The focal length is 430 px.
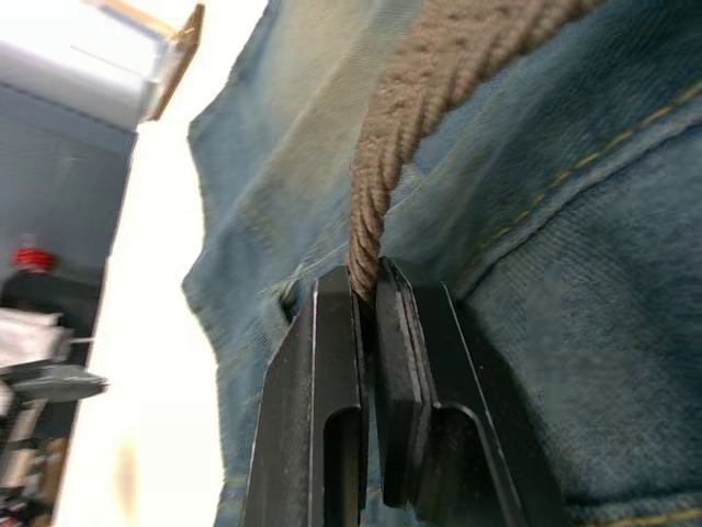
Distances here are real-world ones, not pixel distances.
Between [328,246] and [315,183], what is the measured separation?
0.04 meters

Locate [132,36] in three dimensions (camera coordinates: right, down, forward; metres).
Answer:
(-0.375, -0.383, 0.729)

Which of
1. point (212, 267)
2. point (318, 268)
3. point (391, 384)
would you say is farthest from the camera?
point (212, 267)

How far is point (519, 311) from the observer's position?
0.08 metres

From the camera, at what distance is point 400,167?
0.237ft

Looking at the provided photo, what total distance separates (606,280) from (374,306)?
39 mm

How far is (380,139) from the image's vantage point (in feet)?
0.24

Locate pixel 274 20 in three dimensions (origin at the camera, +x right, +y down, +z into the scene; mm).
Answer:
(-56, -177, 314)

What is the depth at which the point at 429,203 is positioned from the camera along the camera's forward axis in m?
0.11

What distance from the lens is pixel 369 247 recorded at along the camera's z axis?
0.257ft

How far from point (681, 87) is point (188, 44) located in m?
0.84

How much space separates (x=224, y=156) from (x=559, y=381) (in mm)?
304

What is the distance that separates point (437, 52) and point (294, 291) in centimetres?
11.3

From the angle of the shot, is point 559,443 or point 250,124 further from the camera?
point 250,124

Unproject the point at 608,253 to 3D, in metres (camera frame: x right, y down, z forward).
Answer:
(0.043, -0.001, 0.071)

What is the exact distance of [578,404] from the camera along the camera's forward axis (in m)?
0.07

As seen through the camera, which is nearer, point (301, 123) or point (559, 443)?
point (559, 443)

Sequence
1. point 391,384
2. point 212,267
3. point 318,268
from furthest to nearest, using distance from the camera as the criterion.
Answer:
point 212,267
point 318,268
point 391,384

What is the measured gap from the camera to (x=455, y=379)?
60mm

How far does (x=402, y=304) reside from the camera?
0.07 metres

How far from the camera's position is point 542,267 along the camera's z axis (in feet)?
0.26
